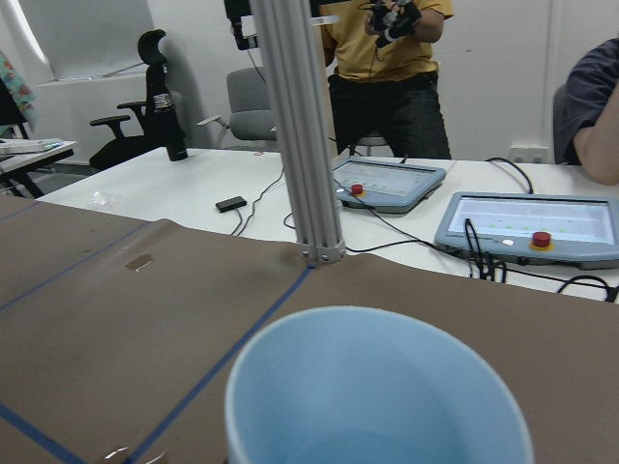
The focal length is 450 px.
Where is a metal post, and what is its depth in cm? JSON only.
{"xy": [293, 60], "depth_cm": 51.4}
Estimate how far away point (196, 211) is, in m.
1.164
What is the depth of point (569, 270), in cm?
70.1
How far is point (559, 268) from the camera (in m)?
0.710
